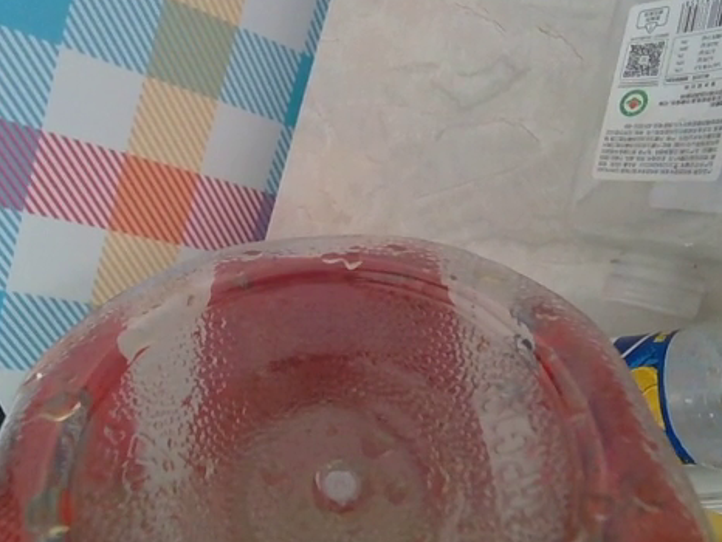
- What's the 3D distance the spot at pixel x=555, y=150 to the spot at pixel x=626, y=536?
[a] 35.4 centimeters
[b] 24.4 centimeters
[c] 16.8 centimeters
[d] 11.6 centimeters
- [a] 35.4 centimeters
- Would you say the spot at pixel x=493, y=488 is behind the spot at pixel x=704, y=454, depth-wise, from the camera's view?
[a] No
[b] Yes
- [a] No
- Is it the spot at pixel x=518, y=33 or the spot at pixel x=713, y=202 that's closer to the camera?
[a] the spot at pixel x=518, y=33
[b] the spot at pixel x=713, y=202
- [b] the spot at pixel x=713, y=202
- Which is closer: the spot at pixel x=165, y=61, the spot at pixel x=626, y=536?
[a] the spot at pixel x=165, y=61
[b] the spot at pixel x=626, y=536
- [b] the spot at pixel x=626, y=536
- How far does the camera sit from the spot at pixel x=555, y=150?
[a] 18.3 centimeters
[b] 38.8 centimeters
- [b] 38.8 centimeters
